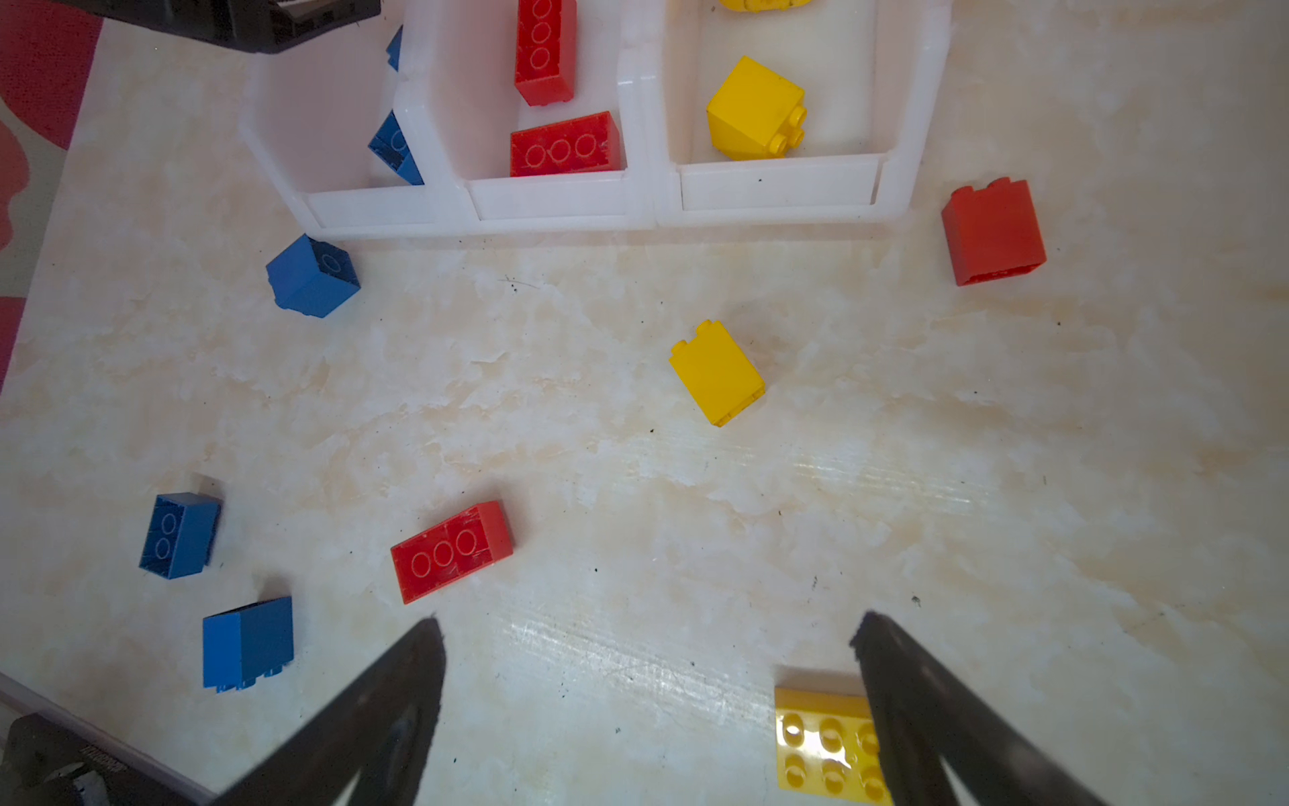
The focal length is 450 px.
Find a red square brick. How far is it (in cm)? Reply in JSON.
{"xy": [992, 234], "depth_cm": 21.1}
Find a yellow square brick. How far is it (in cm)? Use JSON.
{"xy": [717, 373], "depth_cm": 22.0}
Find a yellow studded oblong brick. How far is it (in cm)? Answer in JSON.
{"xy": [823, 746], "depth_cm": 20.0}
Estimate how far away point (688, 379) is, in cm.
22.3
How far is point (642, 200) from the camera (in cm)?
23.2
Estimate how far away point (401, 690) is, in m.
0.079
